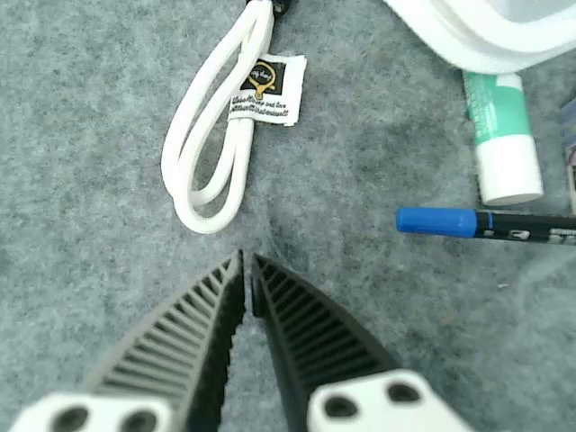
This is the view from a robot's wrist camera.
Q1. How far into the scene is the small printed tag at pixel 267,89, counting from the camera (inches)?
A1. Approx. 6.3in.

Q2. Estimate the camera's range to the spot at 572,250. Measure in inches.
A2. Approx. 6.2in.

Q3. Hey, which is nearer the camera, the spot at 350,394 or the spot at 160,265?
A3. The spot at 350,394.

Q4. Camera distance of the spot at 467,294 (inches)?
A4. Approx. 6.0in.

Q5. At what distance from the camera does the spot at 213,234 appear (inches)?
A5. Approx. 6.1in.

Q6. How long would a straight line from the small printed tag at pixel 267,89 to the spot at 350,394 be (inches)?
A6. Approx. 4.7in.

